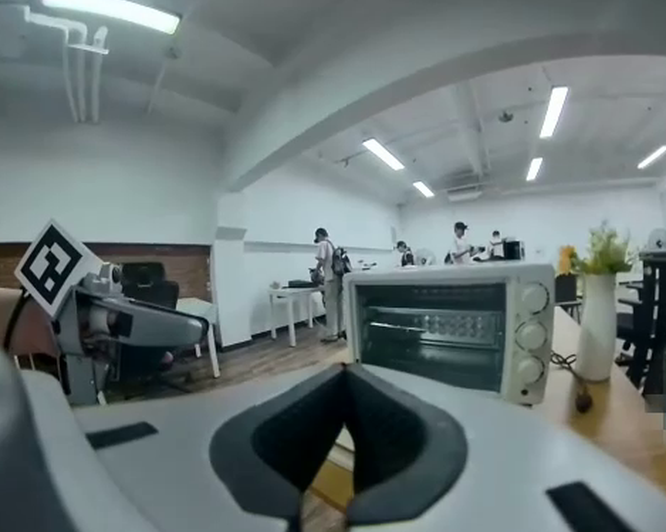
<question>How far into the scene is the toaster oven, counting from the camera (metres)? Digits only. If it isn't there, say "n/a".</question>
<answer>0.38</answer>
